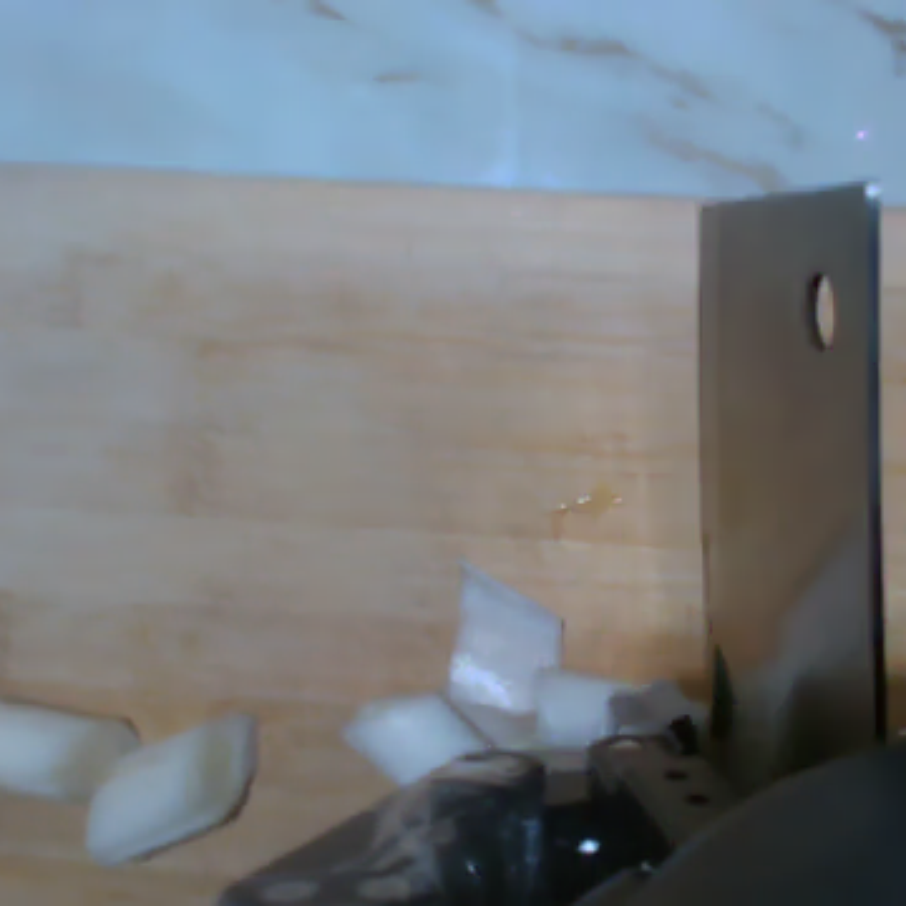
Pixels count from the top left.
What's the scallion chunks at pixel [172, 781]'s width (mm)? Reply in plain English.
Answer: Width-wise, the scallion chunks at pixel [172, 781] comes in at 22 mm.
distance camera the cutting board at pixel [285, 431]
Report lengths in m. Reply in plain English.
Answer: Seen from the camera, the cutting board at pixel [285, 431] lies at a depth of 0.259 m.
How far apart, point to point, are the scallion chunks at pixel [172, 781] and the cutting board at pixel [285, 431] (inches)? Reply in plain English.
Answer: The distance from the scallion chunks at pixel [172, 781] to the cutting board at pixel [285, 431] is 3.1 in.
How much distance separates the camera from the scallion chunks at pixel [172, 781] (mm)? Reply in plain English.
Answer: The z-distance from the camera to the scallion chunks at pixel [172, 781] is 242 mm.
